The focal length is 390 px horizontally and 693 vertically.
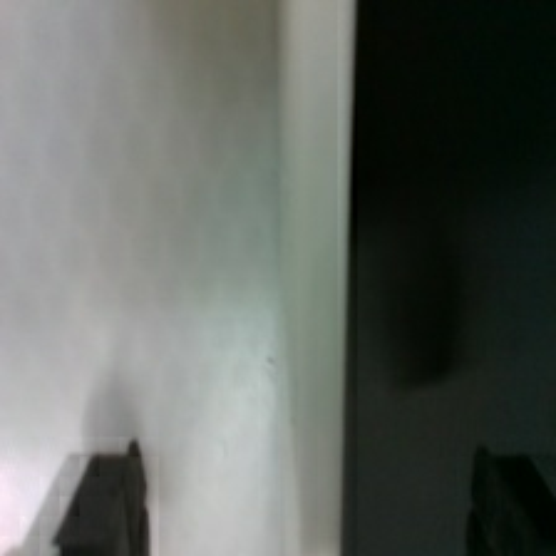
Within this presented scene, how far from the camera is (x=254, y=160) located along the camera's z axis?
77mm

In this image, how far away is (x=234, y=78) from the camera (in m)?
0.073

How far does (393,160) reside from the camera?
0.241ft

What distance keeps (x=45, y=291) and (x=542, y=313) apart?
0.112m

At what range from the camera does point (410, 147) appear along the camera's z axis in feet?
0.241

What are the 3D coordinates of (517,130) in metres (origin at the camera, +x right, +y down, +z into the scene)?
(0.051, -0.017, 0.085)

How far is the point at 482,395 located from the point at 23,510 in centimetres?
10.3

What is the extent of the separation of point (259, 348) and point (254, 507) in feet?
0.080

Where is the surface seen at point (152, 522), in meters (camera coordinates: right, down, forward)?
(-0.030, 0.033, 0.093)

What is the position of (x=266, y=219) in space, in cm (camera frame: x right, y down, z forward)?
(-0.3, -0.6, 7.9)

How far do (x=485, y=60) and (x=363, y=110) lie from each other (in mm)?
29

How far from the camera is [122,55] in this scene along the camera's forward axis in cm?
7.0

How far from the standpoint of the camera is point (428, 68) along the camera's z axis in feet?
0.232

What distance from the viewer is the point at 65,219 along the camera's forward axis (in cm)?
7.5

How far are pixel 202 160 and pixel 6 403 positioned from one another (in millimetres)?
50

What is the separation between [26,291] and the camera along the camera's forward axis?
0.077 meters

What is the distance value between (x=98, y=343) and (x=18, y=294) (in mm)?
15

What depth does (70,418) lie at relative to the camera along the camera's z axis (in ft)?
0.275
